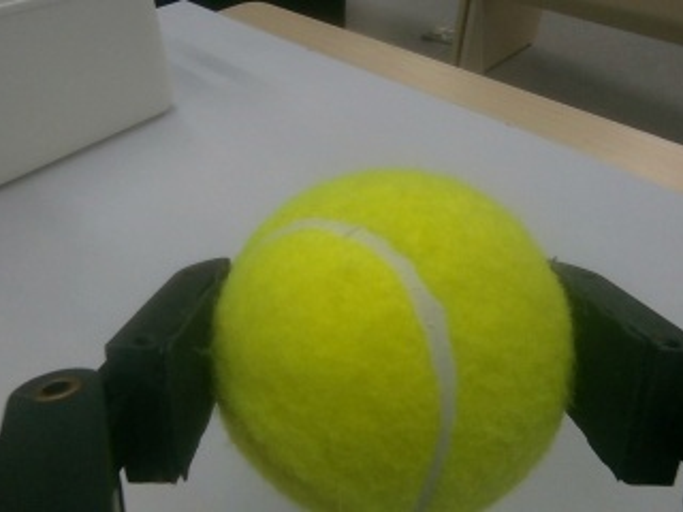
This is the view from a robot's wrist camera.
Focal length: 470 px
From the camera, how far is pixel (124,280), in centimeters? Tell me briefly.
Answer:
In camera coordinates, pixel (124,280) has a depth of 23.6 cm.
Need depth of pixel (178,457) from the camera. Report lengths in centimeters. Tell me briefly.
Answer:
Pixel (178,457) lies at roughly 6.8 cm from the camera.
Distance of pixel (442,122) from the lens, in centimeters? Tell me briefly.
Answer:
The estimated depth of pixel (442,122) from the camera is 33.9 cm.
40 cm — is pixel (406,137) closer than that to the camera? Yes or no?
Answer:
Yes
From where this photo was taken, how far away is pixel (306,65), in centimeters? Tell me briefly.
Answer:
Relative to the camera, pixel (306,65) sits at a depth of 40.3 cm.
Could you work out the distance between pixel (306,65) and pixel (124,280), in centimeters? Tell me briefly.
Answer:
distance from pixel (306,65) to pixel (124,280) is roughly 25.7 cm
